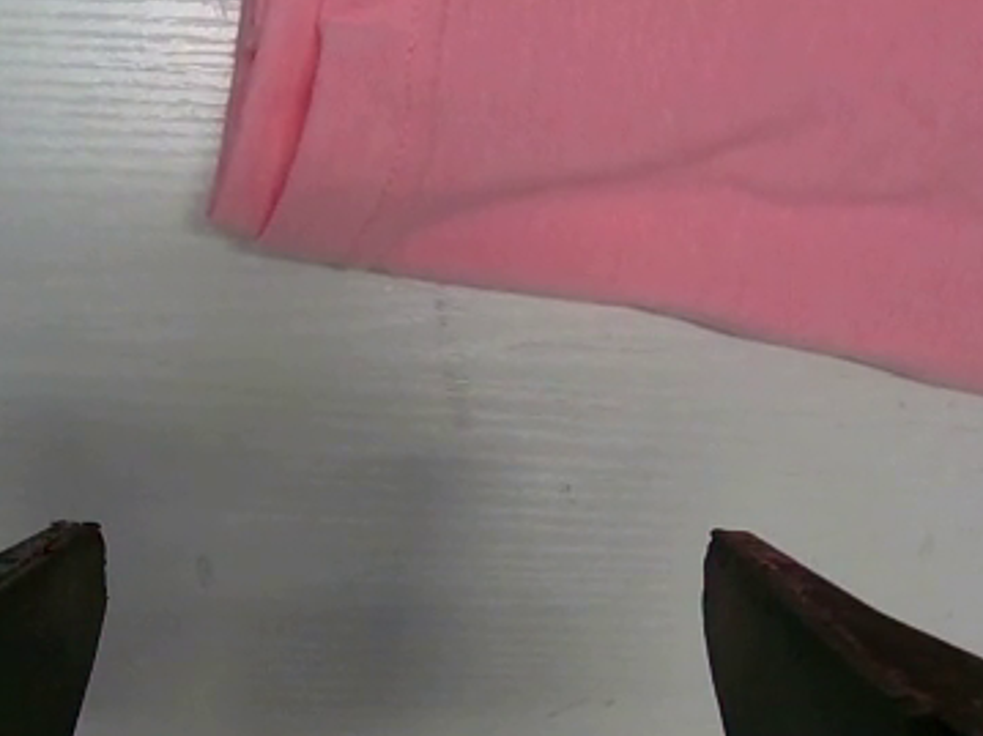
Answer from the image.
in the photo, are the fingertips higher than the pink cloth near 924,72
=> no
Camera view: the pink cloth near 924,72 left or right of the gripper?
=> right
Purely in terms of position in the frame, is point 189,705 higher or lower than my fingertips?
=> lower
